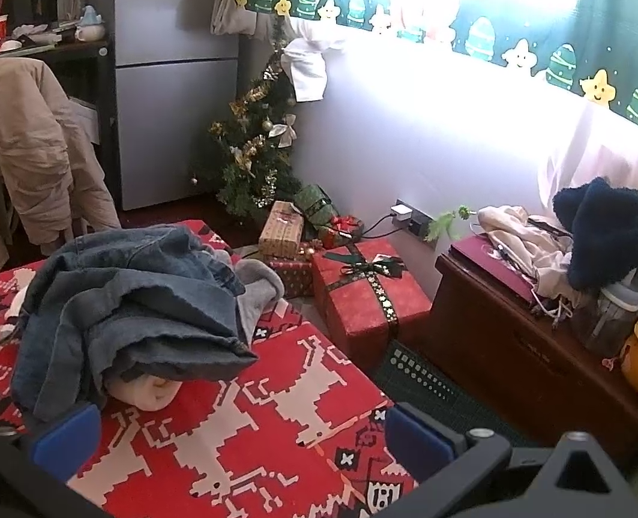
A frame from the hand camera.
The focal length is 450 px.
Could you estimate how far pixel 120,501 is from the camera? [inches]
12.1 inches.
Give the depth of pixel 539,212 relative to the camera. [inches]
34.8 inches.
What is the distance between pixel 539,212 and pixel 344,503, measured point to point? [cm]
77.1 centimetres.
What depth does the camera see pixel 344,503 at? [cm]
34.8 centimetres.
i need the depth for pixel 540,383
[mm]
657 millimetres.
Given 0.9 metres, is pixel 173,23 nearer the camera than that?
No.
